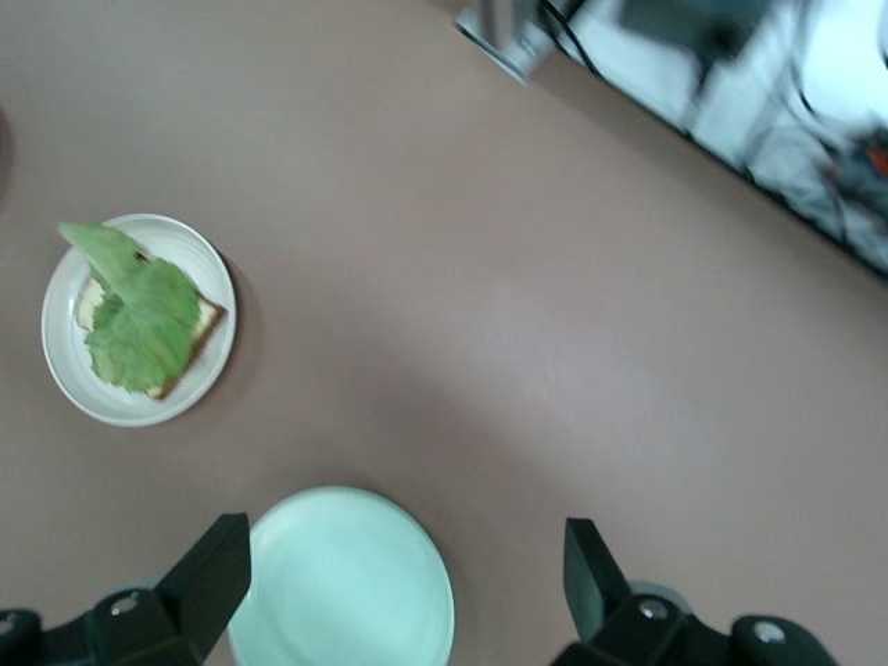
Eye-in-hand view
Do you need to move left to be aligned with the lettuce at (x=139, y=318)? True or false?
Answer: True.
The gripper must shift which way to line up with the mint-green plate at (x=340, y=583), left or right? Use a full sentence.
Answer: To line up with the mint-green plate at (x=340, y=583), the gripper must shift left.
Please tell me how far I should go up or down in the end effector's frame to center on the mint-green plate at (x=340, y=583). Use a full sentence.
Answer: In the tool frame, the vertical correction needed to align with the mint-green plate at (x=340, y=583) is 19.0 cm down.
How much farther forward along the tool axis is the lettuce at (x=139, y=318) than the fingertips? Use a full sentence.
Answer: Depth-wise, along the approach, the lettuce at (x=139, y=318) lies in front of the fingers by 32.4 cm.
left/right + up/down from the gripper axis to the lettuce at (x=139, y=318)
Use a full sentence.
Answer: The in-plane displacement from the gripper axis to the lettuce at (x=139, y=318) amounts to 26.3 cm left and 3.8 cm up.
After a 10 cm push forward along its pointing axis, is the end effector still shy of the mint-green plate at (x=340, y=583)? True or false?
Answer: True.
